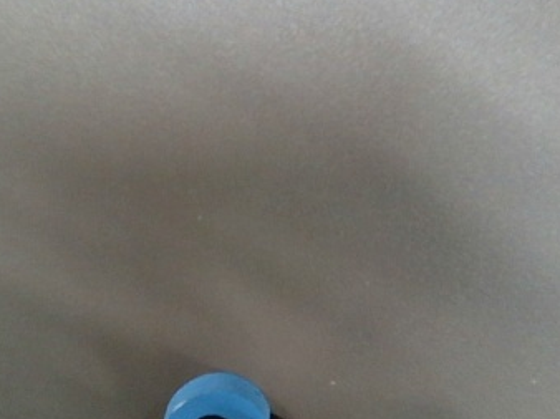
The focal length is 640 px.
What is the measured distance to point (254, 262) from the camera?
14.0cm

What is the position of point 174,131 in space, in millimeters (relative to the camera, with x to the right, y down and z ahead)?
(-22, -16, 131)

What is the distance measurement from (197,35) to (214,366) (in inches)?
2.91

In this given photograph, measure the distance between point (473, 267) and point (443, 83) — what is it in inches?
1.63

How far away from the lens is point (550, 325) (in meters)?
0.149

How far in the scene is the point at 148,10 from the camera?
123 mm

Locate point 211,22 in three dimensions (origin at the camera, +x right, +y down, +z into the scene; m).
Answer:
(-0.013, -0.036, 0.125)

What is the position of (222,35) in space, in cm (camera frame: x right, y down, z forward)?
(-1.1, -3.4, 12.6)

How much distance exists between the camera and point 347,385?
5.95 inches

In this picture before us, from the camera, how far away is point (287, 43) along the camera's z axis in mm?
127

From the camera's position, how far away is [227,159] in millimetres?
133

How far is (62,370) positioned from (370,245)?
7.6cm

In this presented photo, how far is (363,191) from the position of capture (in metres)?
0.137

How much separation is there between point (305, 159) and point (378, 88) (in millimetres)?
20

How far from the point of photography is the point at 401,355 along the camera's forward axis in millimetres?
150

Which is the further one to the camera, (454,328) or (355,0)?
(454,328)

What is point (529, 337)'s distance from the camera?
15.0 cm

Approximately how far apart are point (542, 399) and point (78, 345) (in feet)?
0.363

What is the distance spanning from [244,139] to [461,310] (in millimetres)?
63
